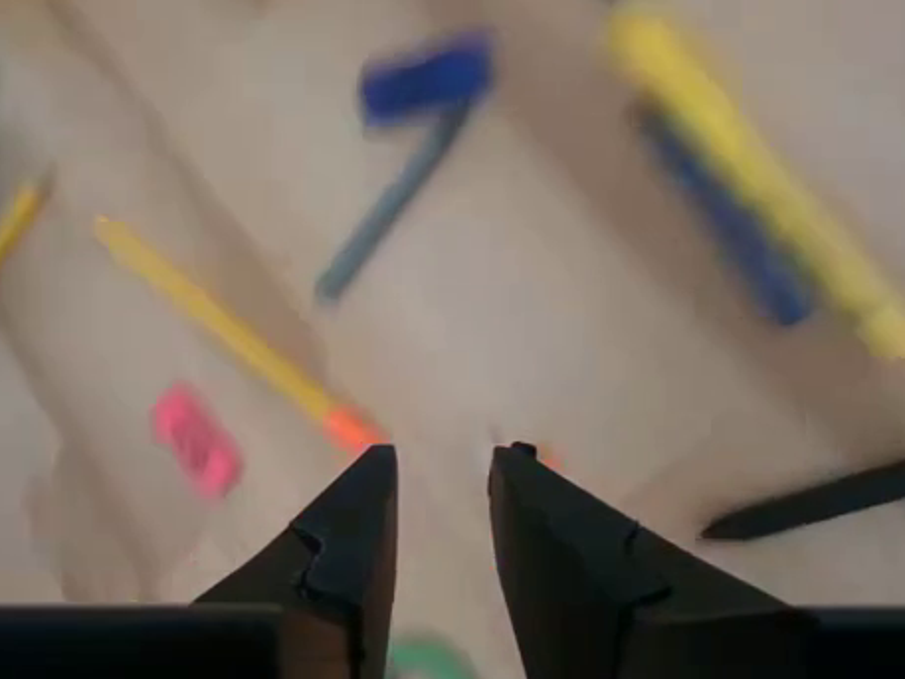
**Question:** Which sits further from the lens, the black pen or the blue crayon?
**Answer:** The blue crayon

**Question:** how far away is the pink eraser from the camera in this shot
Round it.
**Answer:** 0.28 m

**Question:** how far is it the black pen near (x=870, y=485) to the orange-tipped pencil near (x=226, y=325)
Round it.
**Answer:** 0.23 m

**Question:** How far is the blue crayon near (x=424, y=80) away from the pink eraser near (x=199, y=440)? Round it.
**Answer:** 0.17 m

